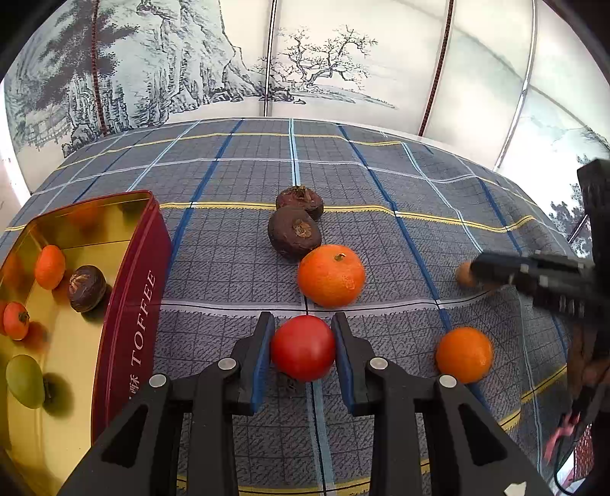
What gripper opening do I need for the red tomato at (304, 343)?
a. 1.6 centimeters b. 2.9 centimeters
b

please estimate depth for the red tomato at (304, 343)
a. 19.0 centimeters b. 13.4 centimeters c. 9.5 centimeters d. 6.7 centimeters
c

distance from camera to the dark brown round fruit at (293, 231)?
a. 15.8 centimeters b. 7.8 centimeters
a

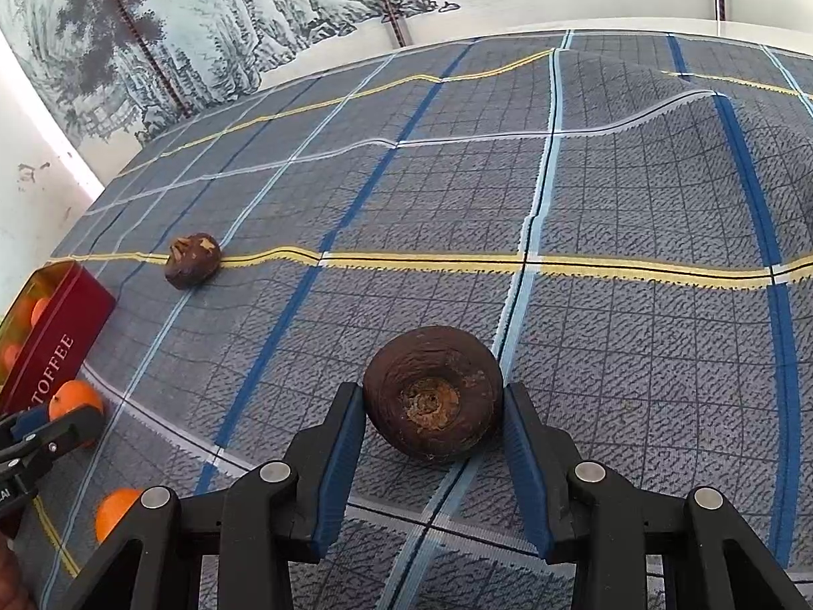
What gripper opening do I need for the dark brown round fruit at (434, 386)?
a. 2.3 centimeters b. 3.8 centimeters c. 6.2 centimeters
b

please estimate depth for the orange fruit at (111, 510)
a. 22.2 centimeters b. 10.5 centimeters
b

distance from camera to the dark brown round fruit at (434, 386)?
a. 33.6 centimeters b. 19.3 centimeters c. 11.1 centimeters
c

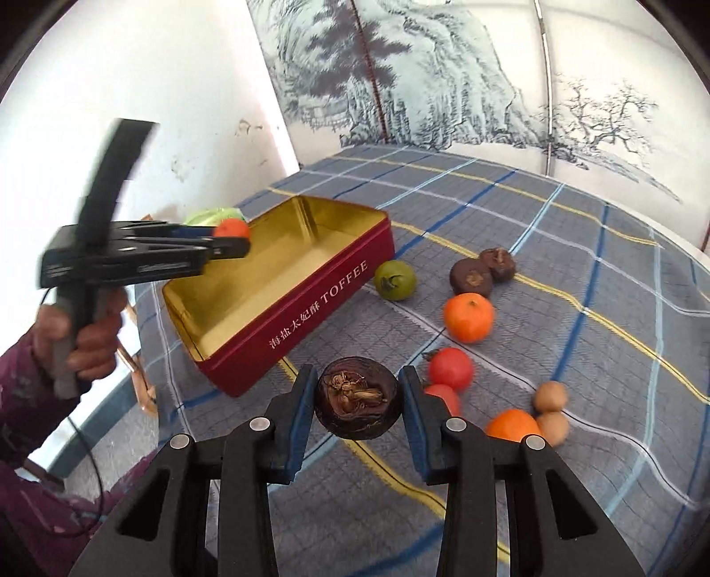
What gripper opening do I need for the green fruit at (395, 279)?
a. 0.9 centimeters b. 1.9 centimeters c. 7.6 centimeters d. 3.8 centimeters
d

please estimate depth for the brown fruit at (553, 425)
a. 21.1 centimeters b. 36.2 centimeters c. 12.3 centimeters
c

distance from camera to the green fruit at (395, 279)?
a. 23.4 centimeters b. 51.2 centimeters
a

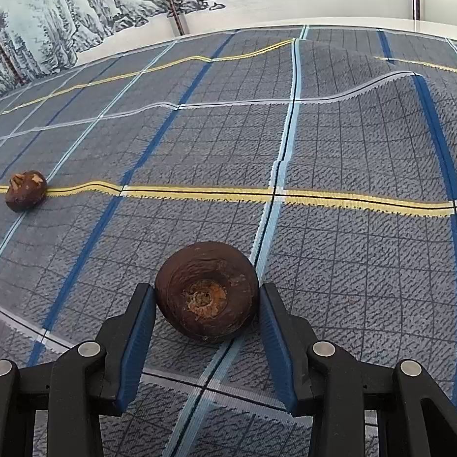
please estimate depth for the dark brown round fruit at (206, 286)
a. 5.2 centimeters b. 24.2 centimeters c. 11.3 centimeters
c

